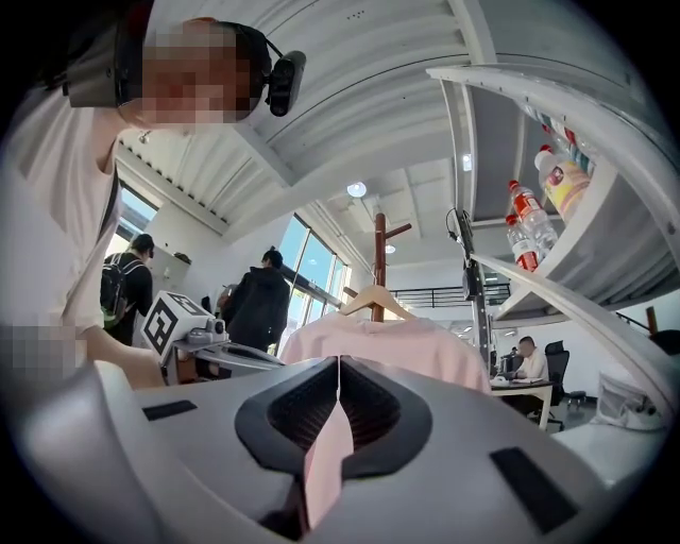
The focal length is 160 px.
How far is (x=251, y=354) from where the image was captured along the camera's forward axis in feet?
0.639

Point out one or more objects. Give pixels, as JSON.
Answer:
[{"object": "brown wooden coat rack", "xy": [379, 250]}, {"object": "hanger", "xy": [372, 302]}, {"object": "cloth", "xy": [329, 456]}]

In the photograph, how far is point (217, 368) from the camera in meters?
0.140
